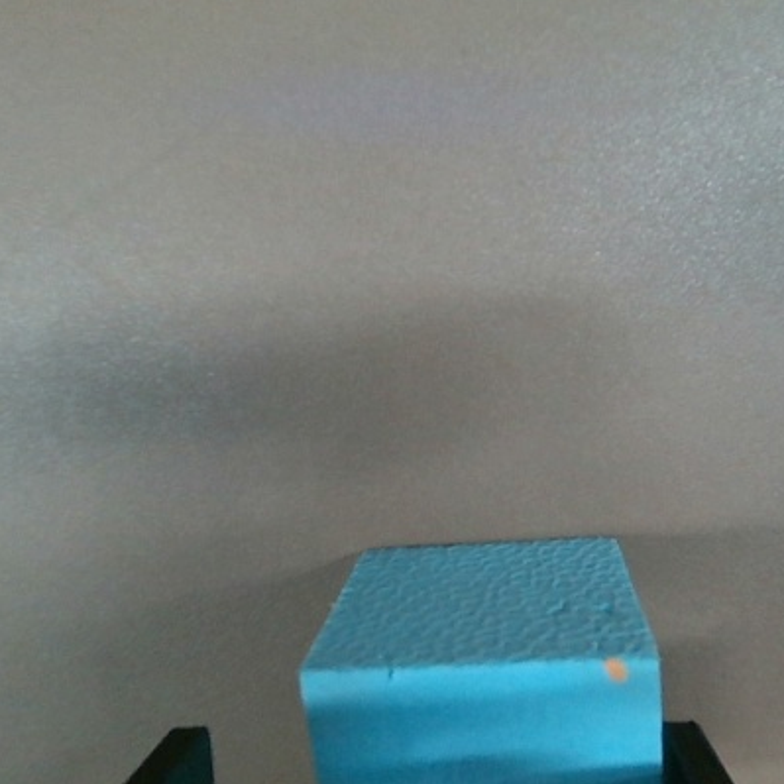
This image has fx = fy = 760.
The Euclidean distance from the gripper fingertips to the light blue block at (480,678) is 0.050 m.
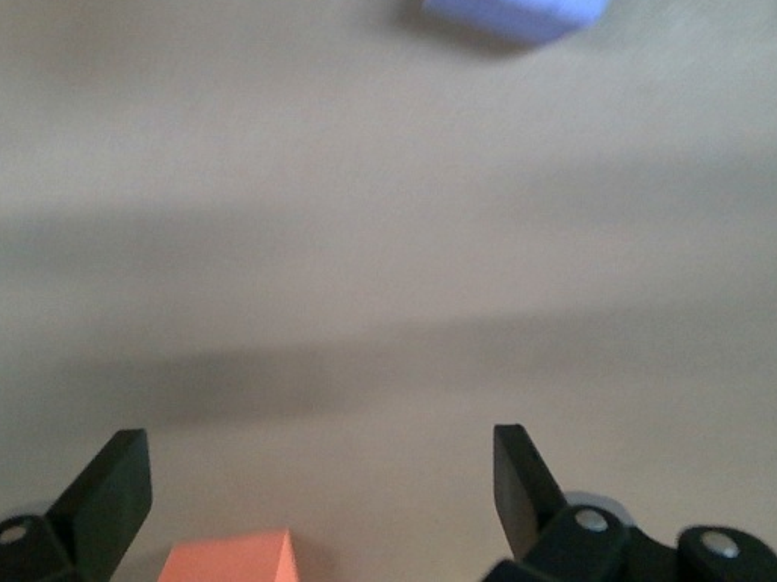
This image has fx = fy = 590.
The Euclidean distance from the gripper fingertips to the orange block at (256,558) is 0.172 m.
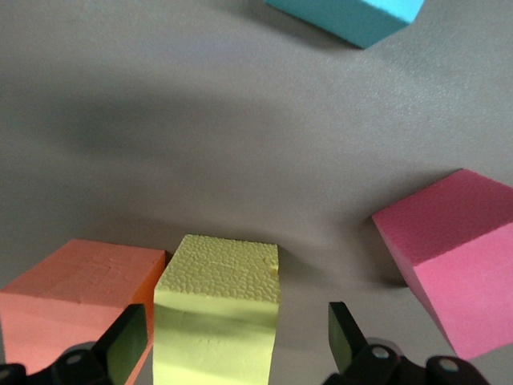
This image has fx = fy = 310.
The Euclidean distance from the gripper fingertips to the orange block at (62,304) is 0.086 m.
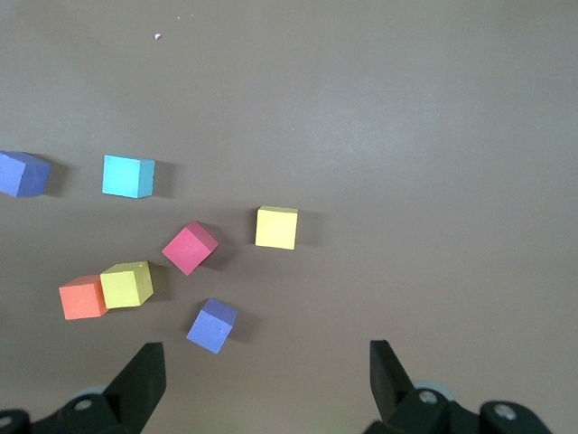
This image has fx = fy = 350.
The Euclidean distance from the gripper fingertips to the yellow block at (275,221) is 0.401 m.
